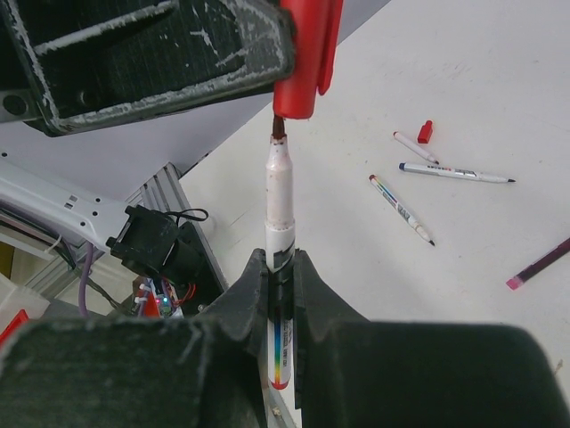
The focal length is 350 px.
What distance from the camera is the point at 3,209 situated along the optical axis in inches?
25.73

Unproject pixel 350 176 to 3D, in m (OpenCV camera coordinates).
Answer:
(0.094, -0.059, 0.509)

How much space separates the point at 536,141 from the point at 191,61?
0.453m

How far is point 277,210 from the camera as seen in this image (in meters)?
0.112

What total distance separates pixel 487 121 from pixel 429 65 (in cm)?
16.0

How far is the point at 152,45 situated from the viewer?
9.0 centimetres

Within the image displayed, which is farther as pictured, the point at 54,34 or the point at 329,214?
the point at 329,214

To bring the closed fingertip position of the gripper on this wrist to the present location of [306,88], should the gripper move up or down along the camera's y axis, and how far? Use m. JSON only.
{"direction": "up", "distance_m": 0.049}

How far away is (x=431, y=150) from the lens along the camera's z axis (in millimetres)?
466

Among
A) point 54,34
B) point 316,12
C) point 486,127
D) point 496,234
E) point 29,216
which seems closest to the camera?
point 316,12

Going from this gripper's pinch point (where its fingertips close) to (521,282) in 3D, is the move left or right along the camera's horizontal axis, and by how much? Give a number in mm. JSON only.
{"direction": "right", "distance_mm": 231}

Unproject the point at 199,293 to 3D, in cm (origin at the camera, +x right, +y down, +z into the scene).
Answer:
(-13.0, 11.6, 51.9)

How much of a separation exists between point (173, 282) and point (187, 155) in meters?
0.359

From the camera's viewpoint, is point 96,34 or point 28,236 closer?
point 96,34

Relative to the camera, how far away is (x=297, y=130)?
0.622m

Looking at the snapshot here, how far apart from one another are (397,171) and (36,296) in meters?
0.724

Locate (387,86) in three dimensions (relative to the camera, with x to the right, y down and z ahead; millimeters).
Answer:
(168, -214, 570)

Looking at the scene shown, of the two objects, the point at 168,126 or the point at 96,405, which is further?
the point at 168,126

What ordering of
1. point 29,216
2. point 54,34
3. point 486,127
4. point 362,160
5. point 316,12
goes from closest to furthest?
point 316,12
point 54,34
point 486,127
point 362,160
point 29,216

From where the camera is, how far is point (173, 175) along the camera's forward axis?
742 mm

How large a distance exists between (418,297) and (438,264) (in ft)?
0.144

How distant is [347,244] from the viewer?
451mm

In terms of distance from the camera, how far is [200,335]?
1.31 inches

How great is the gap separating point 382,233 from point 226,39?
0.386 meters

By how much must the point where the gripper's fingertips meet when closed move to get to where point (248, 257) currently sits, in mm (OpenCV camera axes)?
(-56, 43, 371)

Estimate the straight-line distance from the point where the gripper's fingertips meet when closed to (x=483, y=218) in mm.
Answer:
326

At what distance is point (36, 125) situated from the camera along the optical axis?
0.111m
